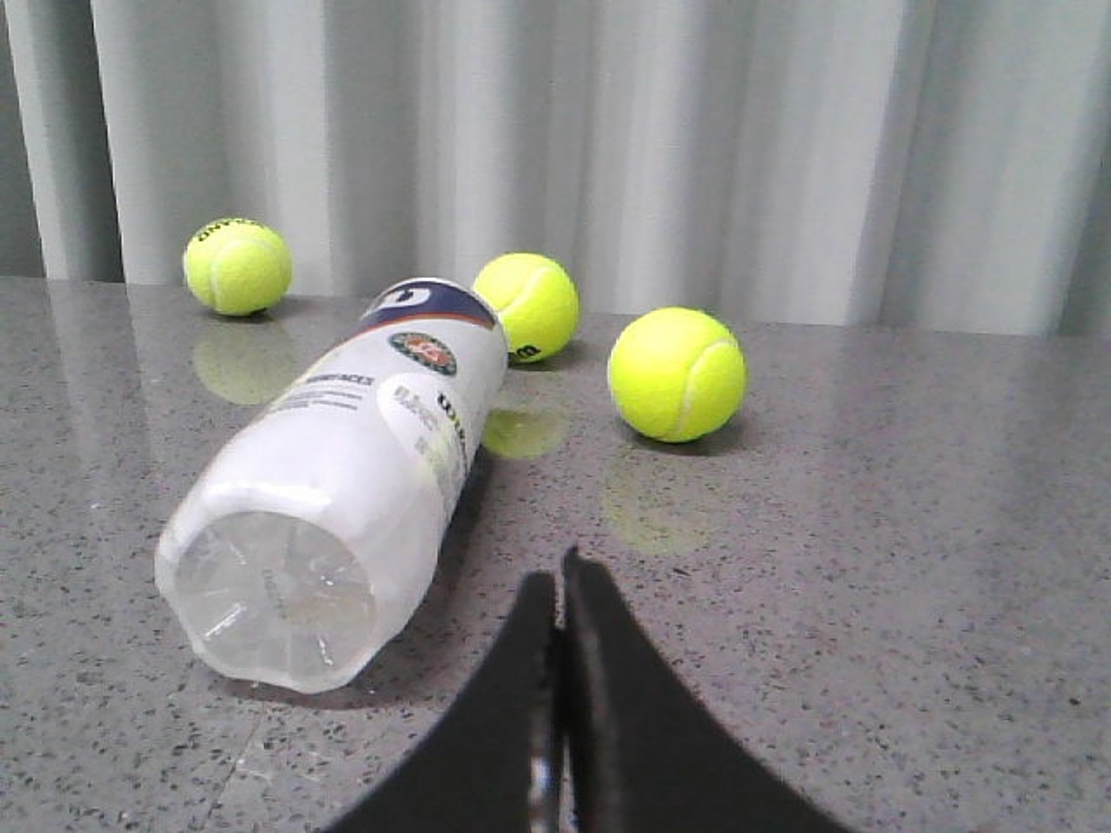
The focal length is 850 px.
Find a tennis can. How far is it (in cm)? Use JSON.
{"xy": [339, 504], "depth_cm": 22.5}
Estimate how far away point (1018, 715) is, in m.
0.250
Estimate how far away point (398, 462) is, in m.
0.250
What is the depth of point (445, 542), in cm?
32.6
